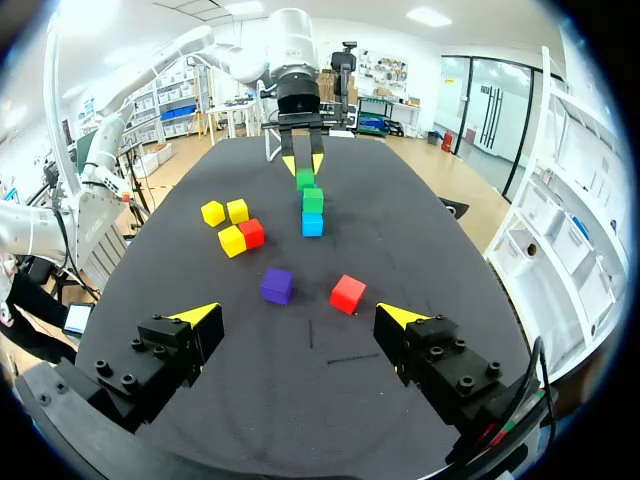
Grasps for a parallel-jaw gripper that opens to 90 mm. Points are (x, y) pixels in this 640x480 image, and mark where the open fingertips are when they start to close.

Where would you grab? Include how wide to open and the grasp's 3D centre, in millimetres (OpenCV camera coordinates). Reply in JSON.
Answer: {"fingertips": [[198, 227], [229, 208]], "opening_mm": 72, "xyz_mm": [-167, -28, 356]}

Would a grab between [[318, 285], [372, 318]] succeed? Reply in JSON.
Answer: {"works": true}

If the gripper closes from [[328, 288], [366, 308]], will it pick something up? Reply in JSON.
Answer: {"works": true}

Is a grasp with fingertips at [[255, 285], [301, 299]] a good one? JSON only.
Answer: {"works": true}

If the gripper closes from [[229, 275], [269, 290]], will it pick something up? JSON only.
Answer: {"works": false, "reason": "finger_hits_object"}

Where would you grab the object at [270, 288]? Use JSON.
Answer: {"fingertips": [[258, 286], [300, 294]]}

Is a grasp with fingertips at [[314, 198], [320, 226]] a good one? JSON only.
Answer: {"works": true}

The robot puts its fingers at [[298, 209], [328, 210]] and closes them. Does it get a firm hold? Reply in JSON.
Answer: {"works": true}

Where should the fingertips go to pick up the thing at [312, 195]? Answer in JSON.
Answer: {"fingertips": [[296, 212], [328, 213]]}

